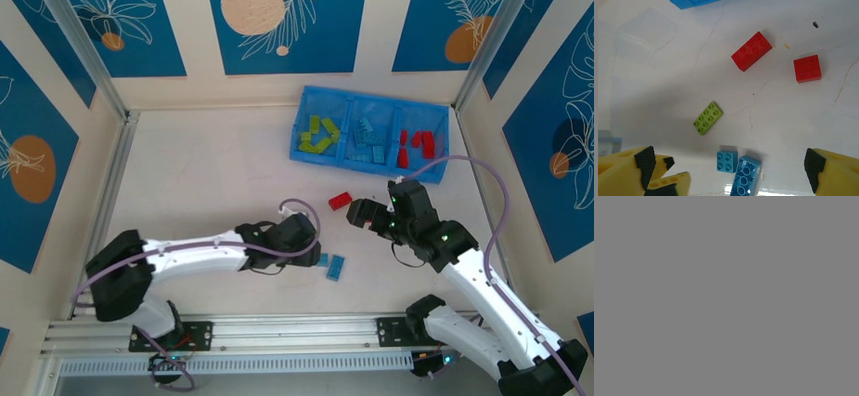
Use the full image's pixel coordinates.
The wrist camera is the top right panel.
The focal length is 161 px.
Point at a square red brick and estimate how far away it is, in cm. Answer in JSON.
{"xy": [807, 68], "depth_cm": 22.1}
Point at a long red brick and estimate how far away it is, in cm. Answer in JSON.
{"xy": [751, 51], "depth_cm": 26.6}
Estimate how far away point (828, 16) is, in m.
0.232
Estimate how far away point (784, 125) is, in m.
0.245
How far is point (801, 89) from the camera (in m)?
0.239
